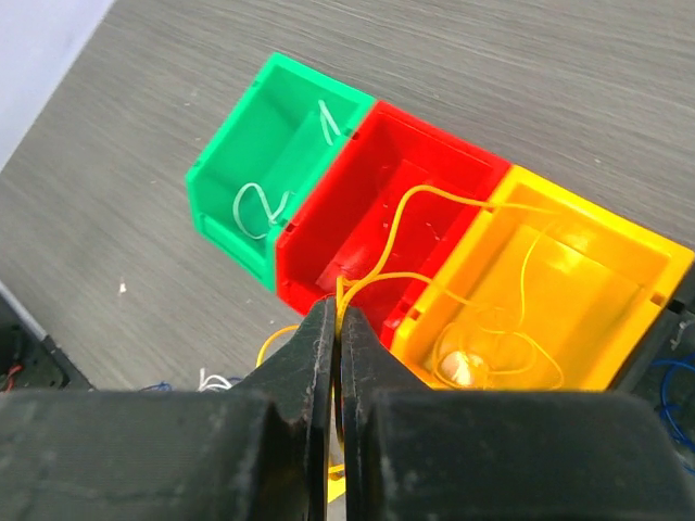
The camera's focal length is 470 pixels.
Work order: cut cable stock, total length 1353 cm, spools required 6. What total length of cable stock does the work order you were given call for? The work order calls for a total length of 1353 cm.
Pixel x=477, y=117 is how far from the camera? 42.4 cm
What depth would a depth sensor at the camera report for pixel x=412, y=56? 46.6 cm
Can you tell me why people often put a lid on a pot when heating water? A lid traps heat and steam, so the water boils faster.
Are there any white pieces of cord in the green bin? Yes, there are white pieces of cord in the green bin.
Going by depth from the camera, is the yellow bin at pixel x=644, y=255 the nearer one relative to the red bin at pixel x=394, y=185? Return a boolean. True
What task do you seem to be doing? I seem to be sorting cords or cables into colored bins.
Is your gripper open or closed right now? It's closed.
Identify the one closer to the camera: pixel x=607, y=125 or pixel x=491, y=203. Pixel x=491, y=203
